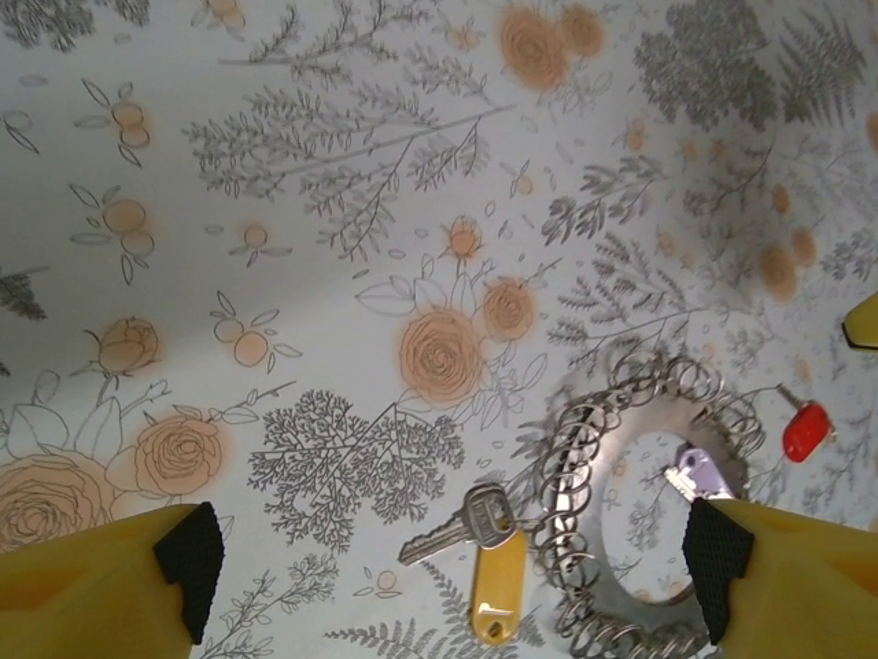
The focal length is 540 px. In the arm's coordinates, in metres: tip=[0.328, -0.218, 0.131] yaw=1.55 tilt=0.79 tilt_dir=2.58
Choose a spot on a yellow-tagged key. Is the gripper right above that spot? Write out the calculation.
Yellow-tagged key: pixel (495, 581)
Where the gripper would land: (304, 483)
Error right in the image ≈ 0.081 m
Error up in the image ≈ -0.043 m
Image right, in the arm's axes = (cos(yaw), sin(yaw)) = (cos(1.55), sin(1.55)) = (0.021, 1.000)
Image up, in the arm's axes = (-sin(yaw), cos(yaw)) = (-1.000, 0.021)
Move = error right × image right + error up × image up = 0.081 × (0.021, 1.000) + (-0.043) × (-1.000, 0.021) = (0.045, 0.080) m
Target = tip + move = (0.328, -0.218) + (0.045, 0.080) = (0.373, -0.138) m
Length of the move = √(0.045² + 0.080²) = 0.092 m
Lined up (within 0.02 m)? 0.092 ≥ 0.02, so no
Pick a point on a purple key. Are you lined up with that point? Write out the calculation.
Purple key: pixel (700, 475)
Where the gripper would land: (304, 483)
Error right in the image ≈ 0.213 m
Error up in the image ≈ -0.007 m
Image right, in the arm's axes = (cos(yaw), sin(yaw)) = (cos(1.55), sin(1.55)) = (0.021, 1.000)
Image up, in the arm's axes = (-sin(yaw), cos(yaw)) = (-1.000, 0.021)
Move = error right × image right + error up × image up = 0.213 × (0.021, 1.000) + (-0.007) × (-1.000, 0.021) = (0.011, 0.213) m
Target = tip + move = (0.328, -0.218) + (0.011, 0.213) = (0.339, -0.005) m
Length of the move = √(0.011² + 0.213²) = 0.213 m
Lined up (within 0.02 m)? 0.213 ≥ 0.02, so no
